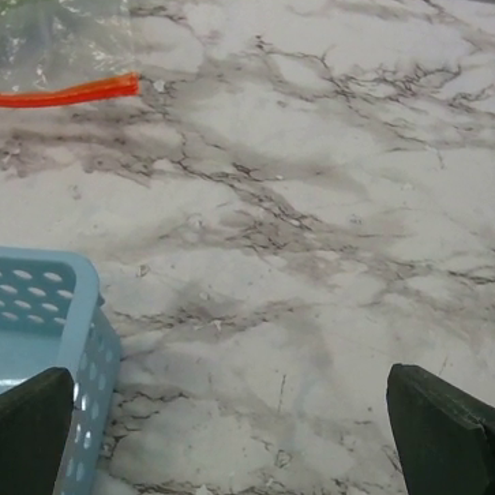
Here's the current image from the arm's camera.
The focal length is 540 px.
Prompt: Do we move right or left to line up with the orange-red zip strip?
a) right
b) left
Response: b

